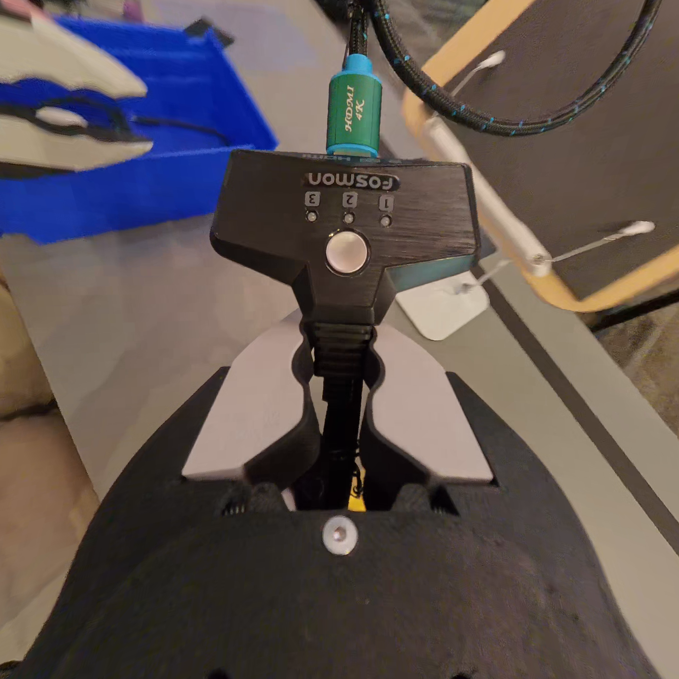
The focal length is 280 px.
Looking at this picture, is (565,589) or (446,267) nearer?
(565,589)

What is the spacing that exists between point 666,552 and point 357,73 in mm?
692

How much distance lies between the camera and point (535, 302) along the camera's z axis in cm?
53.8

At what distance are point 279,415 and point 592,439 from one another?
579mm

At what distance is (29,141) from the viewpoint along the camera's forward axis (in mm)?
183

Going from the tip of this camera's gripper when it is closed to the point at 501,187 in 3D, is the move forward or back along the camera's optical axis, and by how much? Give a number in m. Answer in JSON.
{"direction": "forward", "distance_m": 0.162}

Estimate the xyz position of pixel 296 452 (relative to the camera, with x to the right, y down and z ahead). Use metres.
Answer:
(-0.011, 0.027, 0.069)

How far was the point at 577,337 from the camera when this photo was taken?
53.6cm

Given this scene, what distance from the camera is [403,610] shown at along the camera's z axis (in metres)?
0.041

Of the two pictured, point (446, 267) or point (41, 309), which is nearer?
point (446, 267)

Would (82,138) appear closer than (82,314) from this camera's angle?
Yes

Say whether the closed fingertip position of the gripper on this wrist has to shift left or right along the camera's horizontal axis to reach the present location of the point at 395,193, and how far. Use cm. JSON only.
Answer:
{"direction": "right", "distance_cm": 2.0}

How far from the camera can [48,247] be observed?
320 mm

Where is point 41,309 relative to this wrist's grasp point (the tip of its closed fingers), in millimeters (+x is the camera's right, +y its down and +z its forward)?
(-309, -20, 153)

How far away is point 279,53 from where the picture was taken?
596 millimetres

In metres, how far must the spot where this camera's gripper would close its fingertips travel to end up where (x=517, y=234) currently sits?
0.252

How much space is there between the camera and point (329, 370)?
0.372ft

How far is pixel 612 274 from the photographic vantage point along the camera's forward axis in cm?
28.0

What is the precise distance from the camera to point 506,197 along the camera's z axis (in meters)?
0.304

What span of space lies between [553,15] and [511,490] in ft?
1.519

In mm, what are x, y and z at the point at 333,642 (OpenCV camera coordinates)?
(-1, 41, 38)

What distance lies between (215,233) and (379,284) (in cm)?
6.1

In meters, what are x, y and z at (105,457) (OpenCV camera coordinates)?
(-0.220, 0.110, 0.267)

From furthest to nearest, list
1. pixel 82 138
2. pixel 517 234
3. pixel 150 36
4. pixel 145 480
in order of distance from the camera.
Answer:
pixel 150 36
pixel 517 234
pixel 82 138
pixel 145 480

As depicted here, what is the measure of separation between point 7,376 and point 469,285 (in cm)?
59.9

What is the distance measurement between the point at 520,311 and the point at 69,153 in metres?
0.611

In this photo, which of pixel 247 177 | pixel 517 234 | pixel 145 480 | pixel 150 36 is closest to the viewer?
pixel 145 480
